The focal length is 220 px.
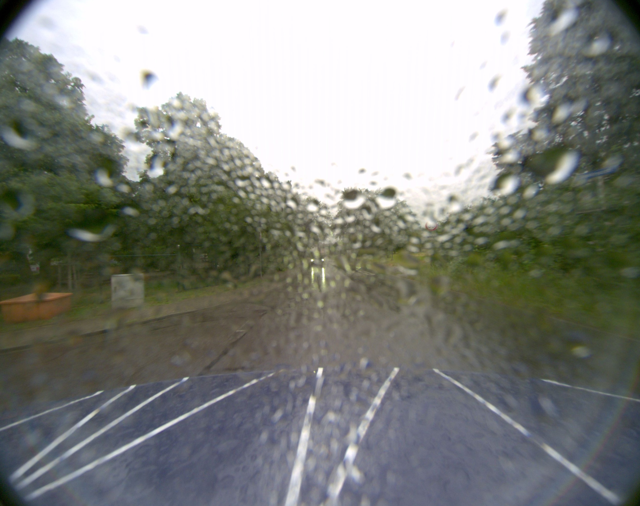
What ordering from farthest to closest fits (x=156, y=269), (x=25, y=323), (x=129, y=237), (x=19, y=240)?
(x=156, y=269)
(x=129, y=237)
(x=19, y=240)
(x=25, y=323)

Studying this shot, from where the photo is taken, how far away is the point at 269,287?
10.8m

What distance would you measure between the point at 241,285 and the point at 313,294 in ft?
14.7

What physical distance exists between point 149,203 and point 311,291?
47.2 ft

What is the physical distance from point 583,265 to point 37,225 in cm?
1699

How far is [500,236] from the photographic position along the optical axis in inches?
347

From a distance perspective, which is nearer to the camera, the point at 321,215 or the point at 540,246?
the point at 540,246

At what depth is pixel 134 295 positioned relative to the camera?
7.56m

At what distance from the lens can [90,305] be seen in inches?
323

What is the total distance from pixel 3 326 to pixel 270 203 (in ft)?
43.7

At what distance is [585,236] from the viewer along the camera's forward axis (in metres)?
4.80

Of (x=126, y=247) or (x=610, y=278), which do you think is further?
(x=126, y=247)

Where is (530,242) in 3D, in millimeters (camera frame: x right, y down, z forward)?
(7383, -467, 7943)

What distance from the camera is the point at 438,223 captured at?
45.2ft

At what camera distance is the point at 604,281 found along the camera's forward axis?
492 centimetres

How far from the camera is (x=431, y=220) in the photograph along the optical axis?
45.3ft

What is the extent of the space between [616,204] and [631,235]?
740 mm

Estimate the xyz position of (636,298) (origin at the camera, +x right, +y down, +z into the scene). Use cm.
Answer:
(586, 80, 417)

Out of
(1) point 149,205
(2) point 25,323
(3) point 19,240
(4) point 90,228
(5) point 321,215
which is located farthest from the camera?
(5) point 321,215

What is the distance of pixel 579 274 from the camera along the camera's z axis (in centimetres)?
568

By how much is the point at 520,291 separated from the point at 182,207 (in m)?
17.8

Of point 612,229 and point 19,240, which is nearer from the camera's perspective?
point 612,229

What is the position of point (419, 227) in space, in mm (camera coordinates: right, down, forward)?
(21016, -5840, 47870)
